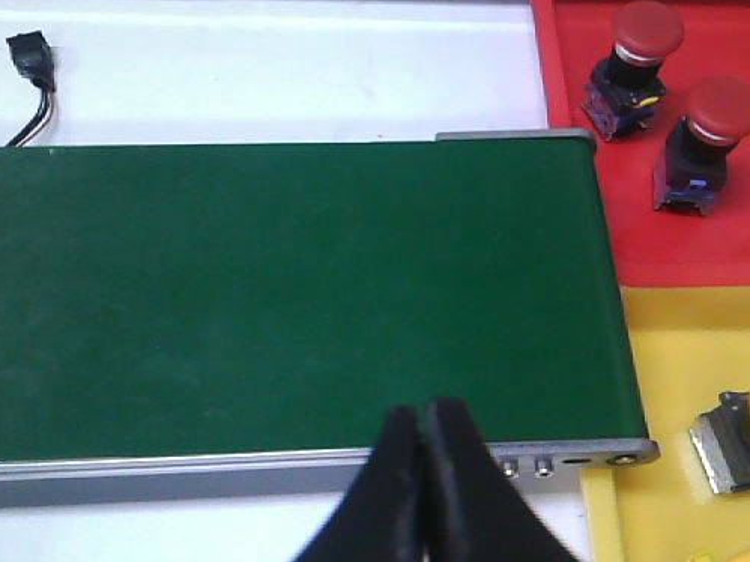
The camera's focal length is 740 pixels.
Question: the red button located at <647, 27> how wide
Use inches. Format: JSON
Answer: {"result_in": 1.4}

